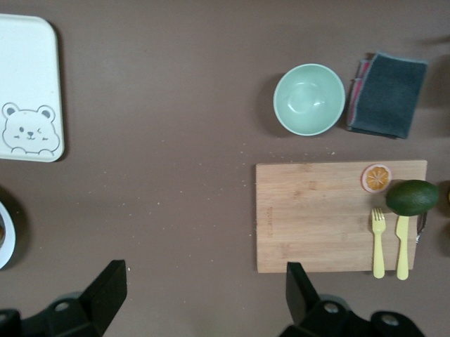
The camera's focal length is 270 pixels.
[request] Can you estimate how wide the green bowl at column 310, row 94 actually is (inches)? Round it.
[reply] 5 inches.
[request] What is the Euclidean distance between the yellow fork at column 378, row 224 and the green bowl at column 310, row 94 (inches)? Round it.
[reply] 11 inches.
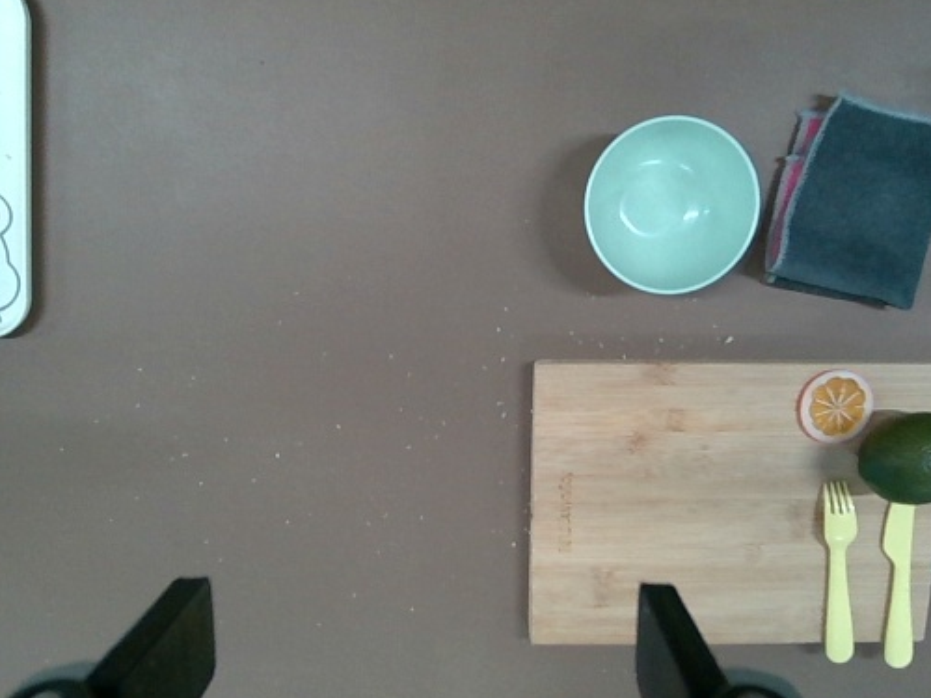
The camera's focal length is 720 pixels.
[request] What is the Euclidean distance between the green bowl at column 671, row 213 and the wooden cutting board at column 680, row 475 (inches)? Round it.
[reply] 8 inches.
